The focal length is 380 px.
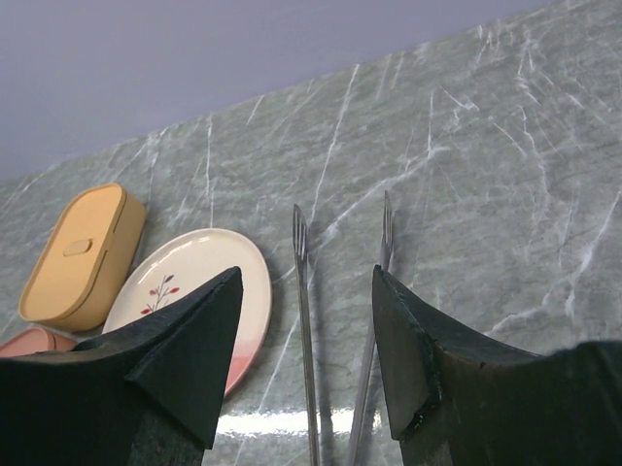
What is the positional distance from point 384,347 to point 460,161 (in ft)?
1.033

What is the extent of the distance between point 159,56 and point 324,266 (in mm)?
398

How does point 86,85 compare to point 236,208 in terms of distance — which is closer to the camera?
point 236,208

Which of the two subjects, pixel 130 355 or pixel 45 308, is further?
pixel 45 308

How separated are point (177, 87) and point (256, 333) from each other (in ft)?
1.367

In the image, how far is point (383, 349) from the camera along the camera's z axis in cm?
12.1

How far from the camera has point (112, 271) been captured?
0.447 meters

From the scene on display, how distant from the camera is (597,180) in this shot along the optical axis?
326 mm

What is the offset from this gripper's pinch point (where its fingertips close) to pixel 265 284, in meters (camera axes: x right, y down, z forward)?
(-0.046, 0.035, 0.227)

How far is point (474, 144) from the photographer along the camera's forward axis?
0.392 meters

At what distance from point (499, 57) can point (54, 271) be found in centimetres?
58.5

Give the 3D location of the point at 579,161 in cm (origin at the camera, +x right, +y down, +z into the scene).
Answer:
(23.5, -6.2, 34.1)

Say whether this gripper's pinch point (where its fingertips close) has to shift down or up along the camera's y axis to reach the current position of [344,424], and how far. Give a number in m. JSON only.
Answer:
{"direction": "down", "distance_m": 0.133}

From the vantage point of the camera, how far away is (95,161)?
2.169 ft

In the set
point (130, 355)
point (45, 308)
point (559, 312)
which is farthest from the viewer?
point (45, 308)

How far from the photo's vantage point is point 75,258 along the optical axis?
451 mm

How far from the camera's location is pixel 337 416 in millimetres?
302

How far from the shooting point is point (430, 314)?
98mm

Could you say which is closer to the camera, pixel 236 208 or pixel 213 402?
pixel 213 402

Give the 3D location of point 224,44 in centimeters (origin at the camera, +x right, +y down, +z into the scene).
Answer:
(-12.9, -25.6, 52.1)

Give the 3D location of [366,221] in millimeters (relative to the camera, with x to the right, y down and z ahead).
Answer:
(49, -9, 390)

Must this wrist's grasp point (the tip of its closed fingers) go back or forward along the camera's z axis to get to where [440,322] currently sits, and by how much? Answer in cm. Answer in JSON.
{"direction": "back", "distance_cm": 5.8}

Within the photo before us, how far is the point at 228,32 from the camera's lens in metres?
0.508

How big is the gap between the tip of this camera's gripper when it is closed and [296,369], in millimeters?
212

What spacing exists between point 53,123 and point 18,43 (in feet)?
0.476

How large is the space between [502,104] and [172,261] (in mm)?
411

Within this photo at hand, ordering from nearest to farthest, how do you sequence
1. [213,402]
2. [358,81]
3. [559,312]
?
[213,402] < [559,312] < [358,81]
